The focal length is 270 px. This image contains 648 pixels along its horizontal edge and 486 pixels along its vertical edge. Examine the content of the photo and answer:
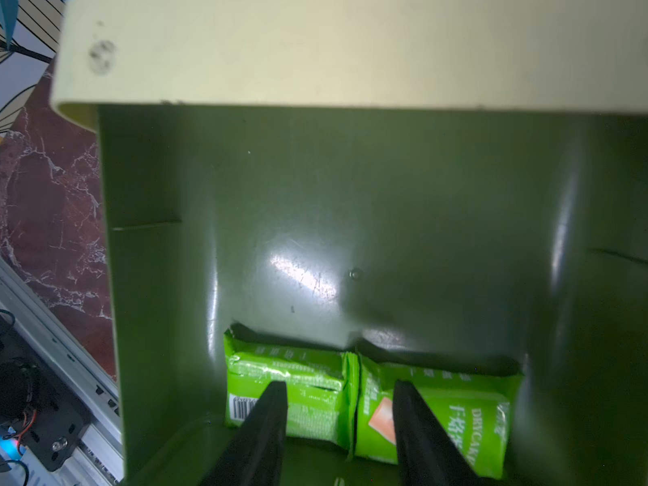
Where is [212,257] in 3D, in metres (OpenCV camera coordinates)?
(-0.061, 0.007, 0.155)

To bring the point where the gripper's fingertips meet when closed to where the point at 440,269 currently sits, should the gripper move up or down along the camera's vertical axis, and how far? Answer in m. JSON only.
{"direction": "up", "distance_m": 0.038}

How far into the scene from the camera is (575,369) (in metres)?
0.104

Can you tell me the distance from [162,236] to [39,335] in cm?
38.2

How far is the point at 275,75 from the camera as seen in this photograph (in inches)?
2.74

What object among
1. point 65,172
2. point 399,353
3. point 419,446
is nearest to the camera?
point 419,446

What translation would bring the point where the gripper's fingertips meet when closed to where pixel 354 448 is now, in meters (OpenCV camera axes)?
(0.010, 0.047, 0.043)

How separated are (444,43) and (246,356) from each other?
0.147 m

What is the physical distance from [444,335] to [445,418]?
0.034m

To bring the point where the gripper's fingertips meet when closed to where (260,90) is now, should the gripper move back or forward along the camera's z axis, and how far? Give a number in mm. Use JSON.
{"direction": "back", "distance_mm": 25}

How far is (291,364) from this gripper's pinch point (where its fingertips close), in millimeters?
51

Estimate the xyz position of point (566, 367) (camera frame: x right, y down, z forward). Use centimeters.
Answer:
(10.1, 4.8, 10.8)

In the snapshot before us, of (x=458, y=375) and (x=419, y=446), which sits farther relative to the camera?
(x=458, y=375)

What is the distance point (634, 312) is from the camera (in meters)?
0.084

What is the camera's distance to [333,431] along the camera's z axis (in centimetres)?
13.9

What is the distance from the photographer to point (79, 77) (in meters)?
0.085

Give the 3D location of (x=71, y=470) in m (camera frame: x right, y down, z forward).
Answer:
(-0.292, 0.246, 0.337)

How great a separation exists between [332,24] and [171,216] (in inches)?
4.54

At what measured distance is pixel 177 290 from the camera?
0.148 metres

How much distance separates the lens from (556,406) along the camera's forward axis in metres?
0.112

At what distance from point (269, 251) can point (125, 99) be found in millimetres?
86

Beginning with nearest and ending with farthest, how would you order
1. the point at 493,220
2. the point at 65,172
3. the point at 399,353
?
the point at 493,220
the point at 399,353
the point at 65,172

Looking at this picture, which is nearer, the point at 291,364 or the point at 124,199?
the point at 124,199

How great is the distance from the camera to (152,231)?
0.436 feet

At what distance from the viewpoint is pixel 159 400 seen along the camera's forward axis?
0.144 m

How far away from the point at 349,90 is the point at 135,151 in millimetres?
104

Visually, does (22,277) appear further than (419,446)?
Yes
